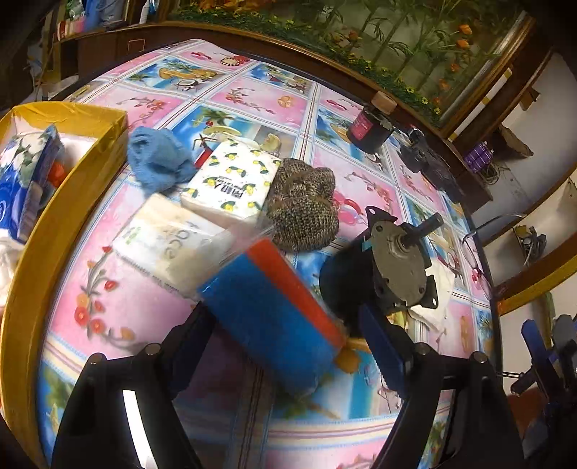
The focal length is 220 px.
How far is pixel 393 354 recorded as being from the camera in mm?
70

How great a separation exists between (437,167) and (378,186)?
22.8 cm

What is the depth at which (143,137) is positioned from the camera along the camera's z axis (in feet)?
0.357

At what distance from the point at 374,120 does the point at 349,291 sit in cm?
25.5

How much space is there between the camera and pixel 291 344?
0.338 feet

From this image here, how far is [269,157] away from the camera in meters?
0.170

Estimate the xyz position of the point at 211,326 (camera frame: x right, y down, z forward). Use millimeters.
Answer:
(-37, 41, 99)

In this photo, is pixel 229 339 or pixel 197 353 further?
pixel 229 339

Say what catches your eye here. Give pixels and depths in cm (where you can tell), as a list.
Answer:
- white tissue pack [170, 245]: 11.2 cm
- blue cloth [155, 162]: 11.5 cm
- lemon-print tissue pack [231, 183]: 14.1 cm
- heavy grey motor [390, 266]: 11.6 cm
- yellow box [72, 187]

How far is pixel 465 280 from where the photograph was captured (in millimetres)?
256

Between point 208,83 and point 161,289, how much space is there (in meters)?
0.306

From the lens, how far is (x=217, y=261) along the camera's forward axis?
0.382 feet

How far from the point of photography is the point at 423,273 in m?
0.129

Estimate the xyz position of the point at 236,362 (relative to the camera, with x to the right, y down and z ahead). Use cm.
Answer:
(-3.0, 6.9, 11.2)

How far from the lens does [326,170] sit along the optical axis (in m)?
0.151

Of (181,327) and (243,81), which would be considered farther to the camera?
(243,81)

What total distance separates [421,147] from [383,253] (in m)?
0.417

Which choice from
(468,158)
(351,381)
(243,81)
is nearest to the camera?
(351,381)
